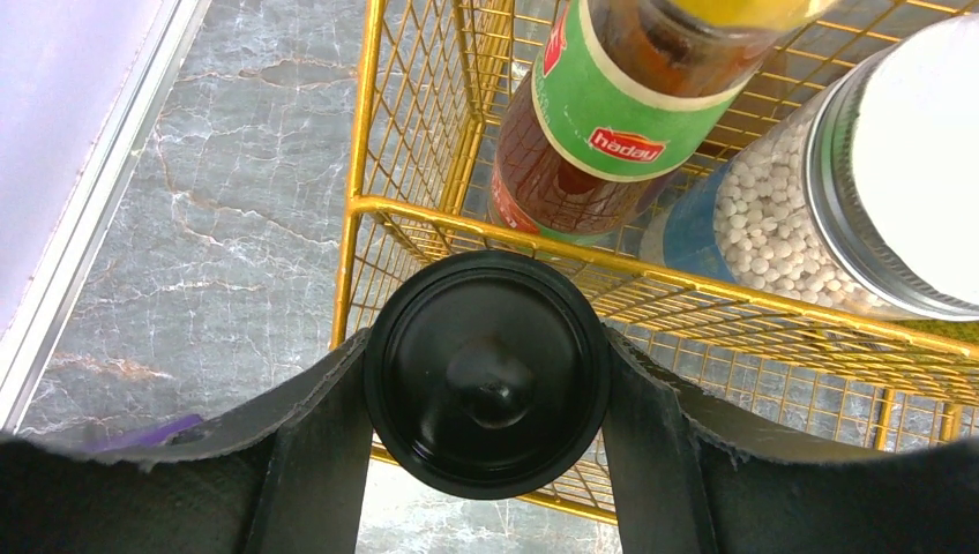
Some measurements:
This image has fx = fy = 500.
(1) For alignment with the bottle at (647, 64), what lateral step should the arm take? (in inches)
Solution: Right 1.0 inches
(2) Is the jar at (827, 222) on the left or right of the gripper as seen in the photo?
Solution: Right
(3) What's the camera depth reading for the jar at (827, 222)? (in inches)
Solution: 3.9 inches
